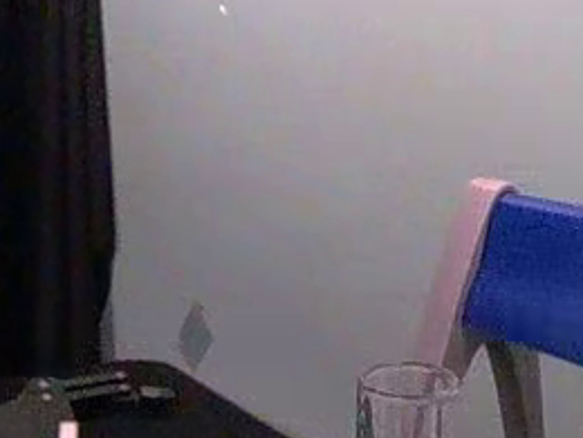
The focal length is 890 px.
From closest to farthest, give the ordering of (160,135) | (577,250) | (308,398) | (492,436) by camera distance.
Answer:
1. (577,250)
2. (492,436)
3. (308,398)
4. (160,135)

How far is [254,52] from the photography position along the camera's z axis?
79.6 centimetres

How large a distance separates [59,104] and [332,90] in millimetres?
441

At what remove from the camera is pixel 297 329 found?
2.531 feet

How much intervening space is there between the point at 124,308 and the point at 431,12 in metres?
0.60

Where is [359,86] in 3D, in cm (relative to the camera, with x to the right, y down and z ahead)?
(5.3, -10.0, 67.9)

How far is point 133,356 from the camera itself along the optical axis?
3.479 ft

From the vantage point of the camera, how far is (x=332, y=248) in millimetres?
720

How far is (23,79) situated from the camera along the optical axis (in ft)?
3.41

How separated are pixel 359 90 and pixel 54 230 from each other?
19.73 inches

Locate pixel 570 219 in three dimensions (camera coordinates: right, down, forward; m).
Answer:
(0.126, 0.000, 0.391)

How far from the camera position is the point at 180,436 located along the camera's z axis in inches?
31.10

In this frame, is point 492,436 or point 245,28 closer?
point 492,436

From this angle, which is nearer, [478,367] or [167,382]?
[478,367]

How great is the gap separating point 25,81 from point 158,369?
1.192 ft

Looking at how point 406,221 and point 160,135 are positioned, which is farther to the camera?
point 160,135

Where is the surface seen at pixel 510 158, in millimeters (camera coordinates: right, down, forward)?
(140, -38, 558)

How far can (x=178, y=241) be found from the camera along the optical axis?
0.94 metres

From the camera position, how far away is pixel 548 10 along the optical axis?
52.6 centimetres

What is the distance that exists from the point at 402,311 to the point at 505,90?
185 millimetres

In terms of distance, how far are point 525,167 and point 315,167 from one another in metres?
0.23

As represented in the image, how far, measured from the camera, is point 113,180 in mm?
1067

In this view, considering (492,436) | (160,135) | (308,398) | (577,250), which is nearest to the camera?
(577,250)
